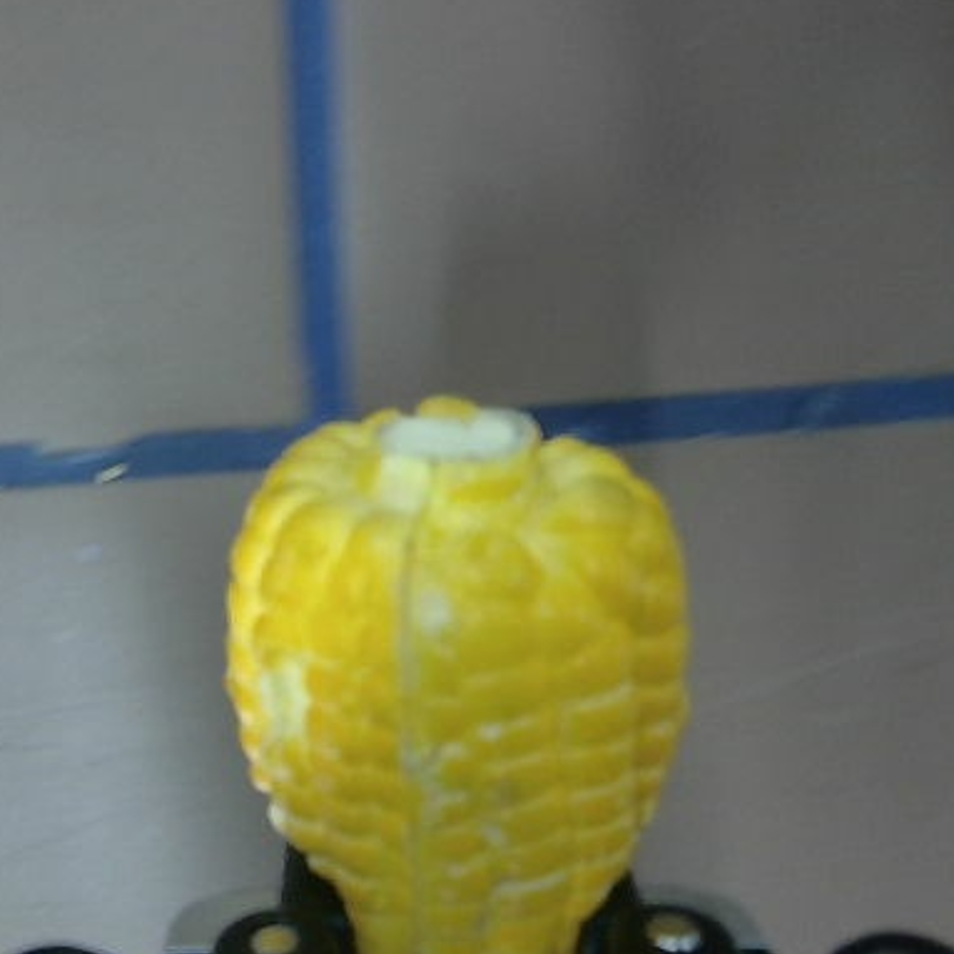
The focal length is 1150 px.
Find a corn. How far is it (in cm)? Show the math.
Pixel: (454, 683)
Edge pixels: (237, 709), (686, 709)
Apparent size = 686 − 237 = 449 px
Actual size ≈ 4.8 cm
Distance from the camera = focal length × actual size ÷ apparent size = 1150 × 4.8 ÷ 449 = 12.3 cm
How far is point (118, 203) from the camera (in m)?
0.238
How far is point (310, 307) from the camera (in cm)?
24.3
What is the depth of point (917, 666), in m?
0.263
